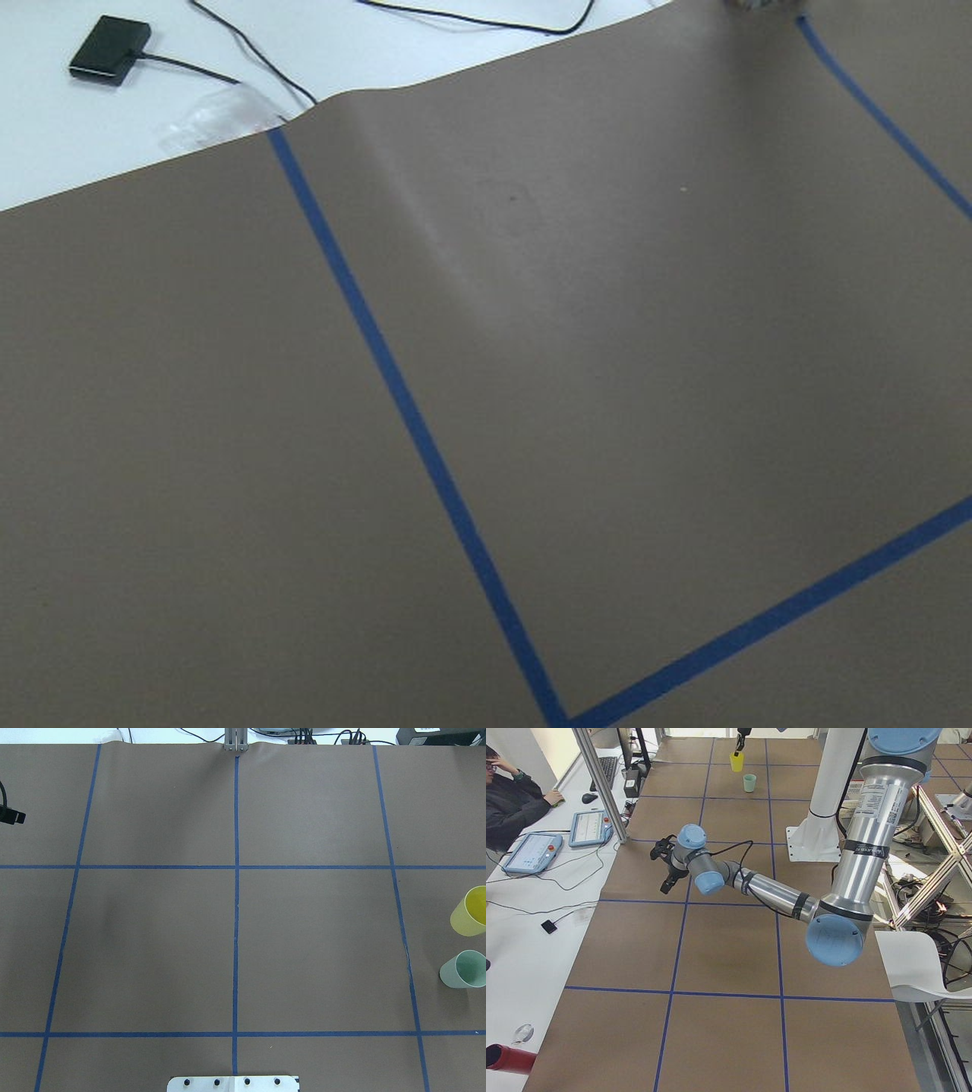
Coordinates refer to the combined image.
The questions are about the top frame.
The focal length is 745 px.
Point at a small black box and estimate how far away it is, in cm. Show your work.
Pixel: (106, 45)
Edge pixels: (88, 37), (133, 64)
Size in the image = sqrt((133 - 88)**2 + (64 - 37)**2) = 52 px
Physical size ~ 4.8 cm
Depth = focal length * physical size / size in the image = 745 * 4.8 / 52 = 68.8 cm
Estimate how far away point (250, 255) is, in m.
0.46
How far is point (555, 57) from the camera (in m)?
0.55
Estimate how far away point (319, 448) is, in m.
0.40
